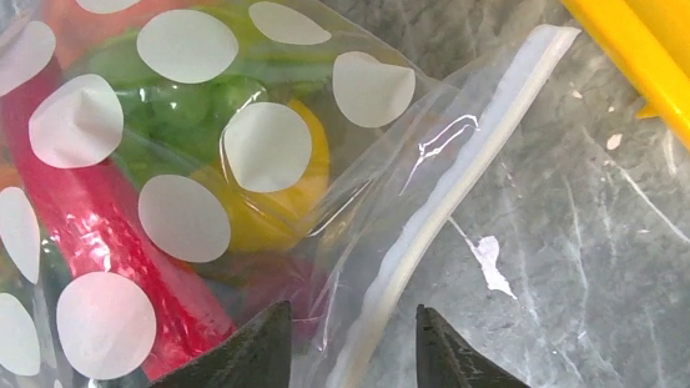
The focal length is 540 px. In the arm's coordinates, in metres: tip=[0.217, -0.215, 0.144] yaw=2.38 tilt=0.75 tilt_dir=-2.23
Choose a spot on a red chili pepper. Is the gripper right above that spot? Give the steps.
Red chili pepper: at (84, 197)
Spot straight below the gripper: (362, 298)
Offset right in the image: about -0.076 m
Offset up in the image: about 0.032 m
Image right, in the arm's axes = (cos(yaw), sin(yaw)) = (cos(2.38), sin(2.38)) = (-0.724, 0.690)
Image up, in the arm's axes = (-sin(yaw), cos(yaw)) = (-0.690, -0.724)
Move = offset right * image right + offset up * image up = -0.076 * (-0.724, 0.690) + 0.032 * (-0.690, -0.724) = (0.033, -0.076) m
New position = tip + move = (0.217, -0.215) + (0.033, -0.076) = (0.250, -0.291) m
Distance to move = sqrt(0.033^2 + (-0.076)^2) = 0.083 m
Lined up (within 0.02 m)? 0.083 >= 0.02, so no
